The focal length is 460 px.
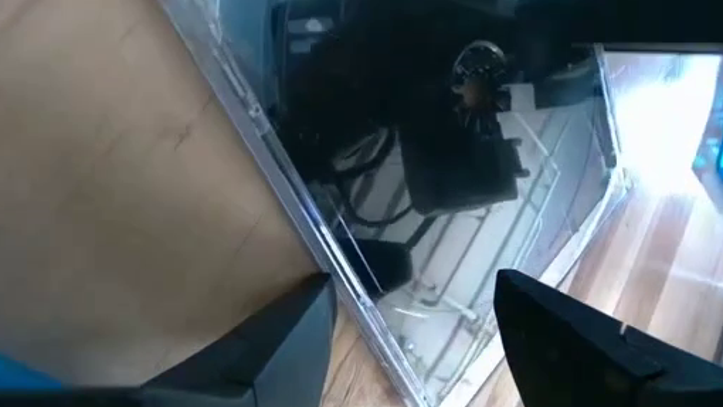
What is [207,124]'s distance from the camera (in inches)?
3.39

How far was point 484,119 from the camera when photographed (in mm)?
128

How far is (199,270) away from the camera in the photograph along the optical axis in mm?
88

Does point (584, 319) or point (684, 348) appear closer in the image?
point (584, 319)

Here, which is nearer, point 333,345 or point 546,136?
point 333,345

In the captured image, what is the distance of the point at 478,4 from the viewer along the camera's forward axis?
12.2cm

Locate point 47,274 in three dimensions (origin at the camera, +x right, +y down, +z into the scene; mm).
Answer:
(-50, 11, 74)

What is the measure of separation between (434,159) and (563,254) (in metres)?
0.078

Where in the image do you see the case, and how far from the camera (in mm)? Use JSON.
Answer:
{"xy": [338, 258], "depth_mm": 105}

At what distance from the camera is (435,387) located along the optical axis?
0.432 feet

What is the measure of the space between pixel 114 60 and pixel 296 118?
3.4 cm

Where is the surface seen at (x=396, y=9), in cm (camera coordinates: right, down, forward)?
(0.8, -4.5, 10.7)

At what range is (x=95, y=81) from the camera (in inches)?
2.96

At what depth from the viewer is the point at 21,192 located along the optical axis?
7.1cm

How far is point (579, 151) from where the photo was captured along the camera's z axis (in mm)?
164

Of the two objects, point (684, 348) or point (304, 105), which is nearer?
point (304, 105)

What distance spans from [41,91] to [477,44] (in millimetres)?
98

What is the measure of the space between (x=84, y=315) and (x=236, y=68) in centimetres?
5.1
